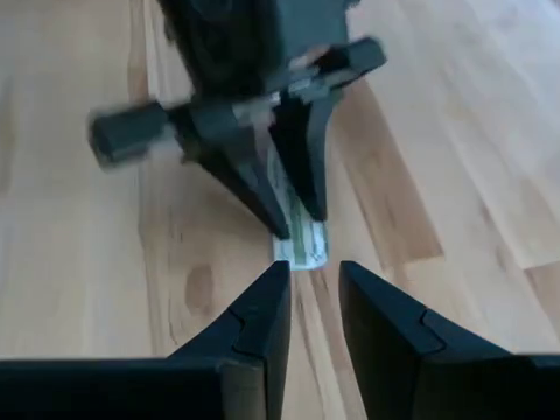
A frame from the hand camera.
1. Less than 34 cm between the lens and pixel (244, 271)?
yes
2. I'm trying to figure out how much farther back pixel (141, 46) is than pixel (79, 291). Any idea, in cm? Number only.
10.3
3. Compute the depth of pixel (523, 389) in camera coordinates. Measure in cm. Number only.
3.6
4. What's the camera depth reading for pixel (183, 280), in cm? Number only.
22.6
5. I want to know how far pixel (554, 64) is from the camera. Measure in cm. Number only.
33.0
6. Estimate the distance that separates pixel (439, 114) and pixel (141, 46). Measure in cm. Number only.
25.4
